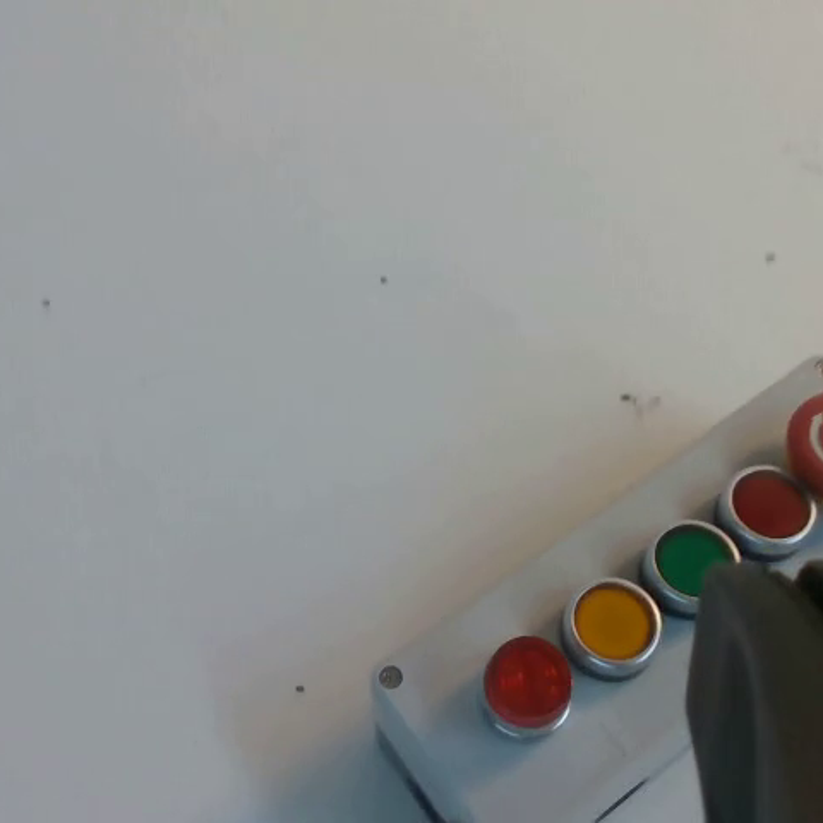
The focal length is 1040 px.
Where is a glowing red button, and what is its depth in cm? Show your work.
Location: (528, 676)
Edges: (528, 636), (528, 734)
Apparent size = 734 − 636 = 98 px
True size ≈ 2.7 cm
Depth = focal length × true size / apparent size = 1040 × 2.7 / 98 = 28.7 cm
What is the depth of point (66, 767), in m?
0.38
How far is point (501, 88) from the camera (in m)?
0.54
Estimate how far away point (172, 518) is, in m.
0.43
